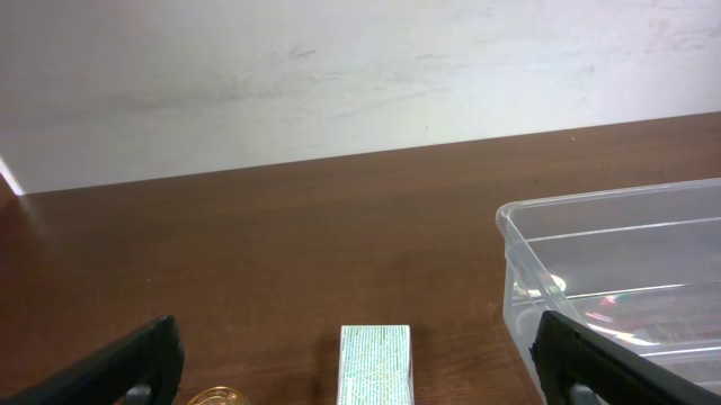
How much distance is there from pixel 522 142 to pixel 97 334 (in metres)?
0.62

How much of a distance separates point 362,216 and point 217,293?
0.19m

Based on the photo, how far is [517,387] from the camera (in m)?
0.25

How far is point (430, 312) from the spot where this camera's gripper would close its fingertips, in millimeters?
234

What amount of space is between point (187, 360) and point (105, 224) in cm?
31.4

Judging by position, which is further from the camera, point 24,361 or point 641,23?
point 641,23

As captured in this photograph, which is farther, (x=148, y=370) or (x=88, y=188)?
(x=88, y=188)

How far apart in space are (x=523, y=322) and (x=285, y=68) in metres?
0.47

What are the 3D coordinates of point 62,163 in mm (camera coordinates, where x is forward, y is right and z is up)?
(601, -497, 67)

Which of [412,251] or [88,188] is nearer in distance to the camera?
[412,251]

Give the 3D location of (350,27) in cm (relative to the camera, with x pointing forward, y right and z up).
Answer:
(53.6, -1.6, 25.9)

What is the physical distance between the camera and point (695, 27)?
560 millimetres

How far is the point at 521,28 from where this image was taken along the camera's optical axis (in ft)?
1.80

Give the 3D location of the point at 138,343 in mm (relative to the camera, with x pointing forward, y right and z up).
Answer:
(77, -48, -30)

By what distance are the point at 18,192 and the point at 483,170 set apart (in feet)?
2.52

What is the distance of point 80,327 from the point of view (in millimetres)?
337

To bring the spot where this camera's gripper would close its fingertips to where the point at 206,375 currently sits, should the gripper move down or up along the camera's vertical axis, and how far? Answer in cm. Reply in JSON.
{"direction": "down", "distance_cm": 9.9}

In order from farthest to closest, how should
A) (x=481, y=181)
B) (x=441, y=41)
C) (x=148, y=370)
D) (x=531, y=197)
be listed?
(x=441, y=41)
(x=481, y=181)
(x=531, y=197)
(x=148, y=370)

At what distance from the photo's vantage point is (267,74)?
0.56m

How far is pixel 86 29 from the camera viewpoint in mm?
512

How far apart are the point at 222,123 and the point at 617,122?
66.9cm

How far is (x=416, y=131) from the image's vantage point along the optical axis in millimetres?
615

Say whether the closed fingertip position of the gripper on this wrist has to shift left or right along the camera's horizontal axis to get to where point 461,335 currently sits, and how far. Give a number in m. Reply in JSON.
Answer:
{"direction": "right", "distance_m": 0.080}

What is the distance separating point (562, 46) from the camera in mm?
564

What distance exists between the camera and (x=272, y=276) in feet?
1.23

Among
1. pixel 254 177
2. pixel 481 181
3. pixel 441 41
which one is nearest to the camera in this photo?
pixel 481 181

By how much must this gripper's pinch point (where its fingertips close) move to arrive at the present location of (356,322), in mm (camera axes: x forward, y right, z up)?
(217, -4, -68)
